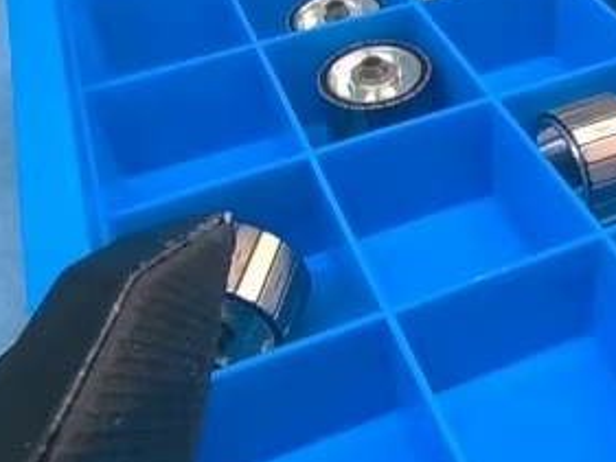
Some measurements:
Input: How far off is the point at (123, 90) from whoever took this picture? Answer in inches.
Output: 10.0 in
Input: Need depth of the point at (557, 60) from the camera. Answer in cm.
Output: 27.7 cm
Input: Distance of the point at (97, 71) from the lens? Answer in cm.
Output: 28.6 cm
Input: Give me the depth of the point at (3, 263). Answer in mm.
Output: 262 mm
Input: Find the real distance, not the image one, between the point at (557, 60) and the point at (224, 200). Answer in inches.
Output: 5.1 in
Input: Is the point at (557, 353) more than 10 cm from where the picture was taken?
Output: Yes
